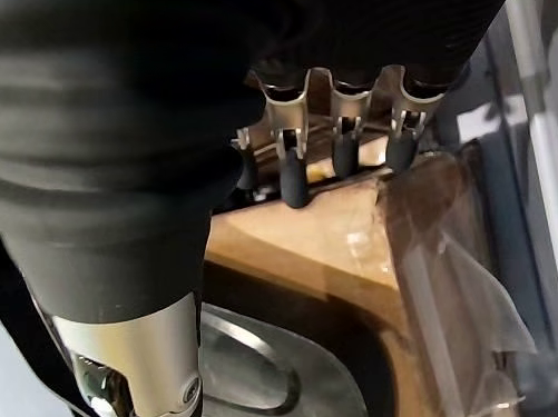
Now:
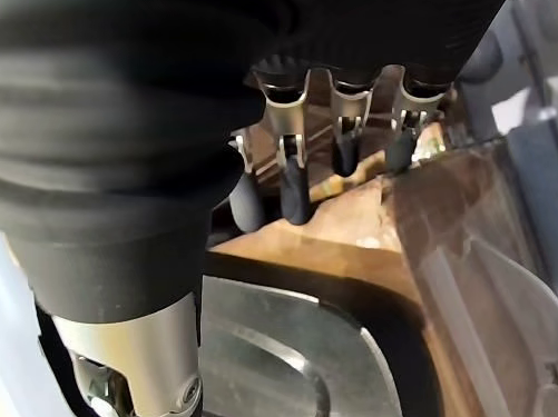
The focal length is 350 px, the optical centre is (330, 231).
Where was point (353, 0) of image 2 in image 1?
on the gripper
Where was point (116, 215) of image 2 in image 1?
on the gripper
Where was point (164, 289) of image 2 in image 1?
on the gripper
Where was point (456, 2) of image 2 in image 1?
on the gripper
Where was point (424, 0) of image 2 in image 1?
on the gripper
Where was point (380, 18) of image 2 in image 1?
on the gripper
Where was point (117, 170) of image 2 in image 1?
on the gripper
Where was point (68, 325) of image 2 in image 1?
on the gripper
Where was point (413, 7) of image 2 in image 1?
on the gripper
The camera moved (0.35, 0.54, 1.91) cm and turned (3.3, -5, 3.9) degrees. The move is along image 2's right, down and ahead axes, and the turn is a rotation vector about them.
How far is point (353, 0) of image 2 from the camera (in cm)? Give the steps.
In image 1: it moves with the camera, so can't triangulate
Depth by eye ≈ 6.2 cm
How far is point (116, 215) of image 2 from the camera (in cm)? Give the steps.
In image 1: it moves with the camera, so can't triangulate
Depth by eye ≈ 5.3 cm
